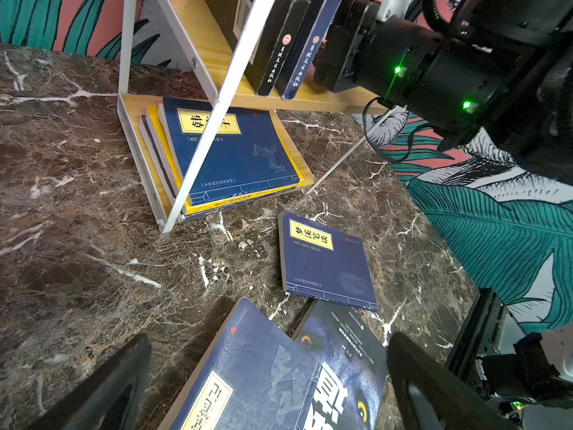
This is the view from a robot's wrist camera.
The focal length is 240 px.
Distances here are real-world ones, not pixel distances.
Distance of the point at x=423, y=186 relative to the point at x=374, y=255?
roughly 41.1 cm
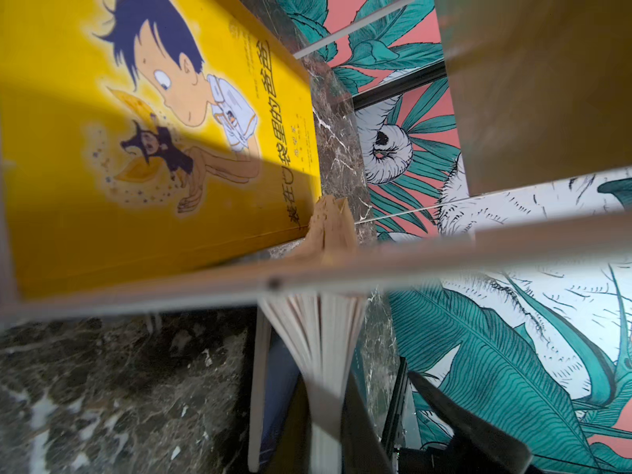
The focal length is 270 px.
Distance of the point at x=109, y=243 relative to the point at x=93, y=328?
roughly 7.5 cm
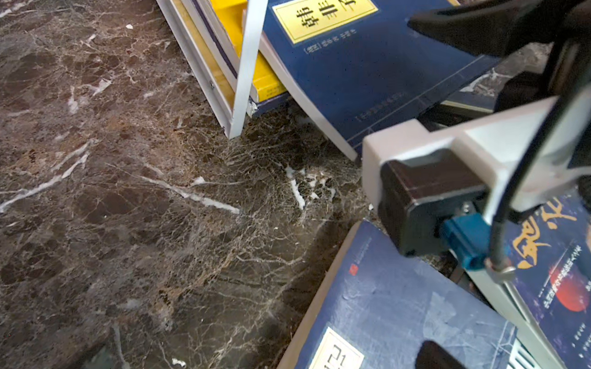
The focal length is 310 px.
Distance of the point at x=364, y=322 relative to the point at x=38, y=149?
roughly 27.8 cm
